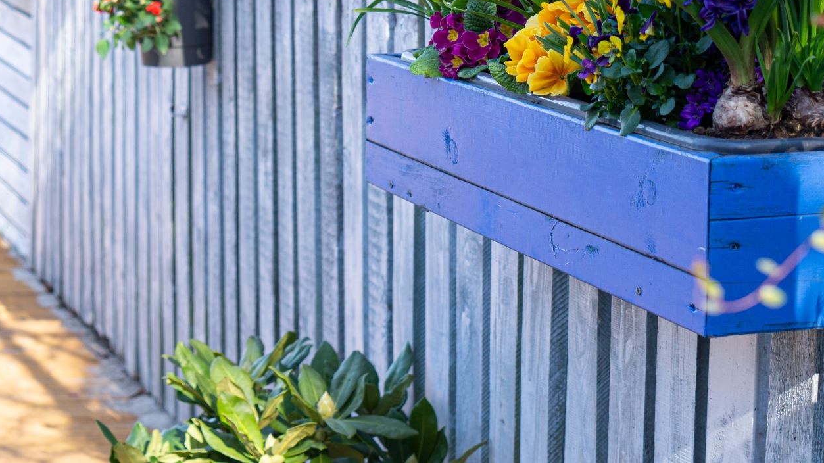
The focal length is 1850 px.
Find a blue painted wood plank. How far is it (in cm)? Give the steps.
Pixel: (561, 168)
Opposite edges: (367, 89), (705, 221)
Apparent span = sqrt((705 - 367)**2 + (221 - 89)**2) = 363 px
True span ~ 39.6 cm
Distance = focal length * true span / apparent span = 1850 * 39.6 / 363 = 201.8 cm
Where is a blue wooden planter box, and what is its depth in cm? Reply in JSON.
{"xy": [646, 203], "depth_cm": 187.9}
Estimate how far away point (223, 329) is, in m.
3.49
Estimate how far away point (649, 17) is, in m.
1.93
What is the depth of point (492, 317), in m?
2.48
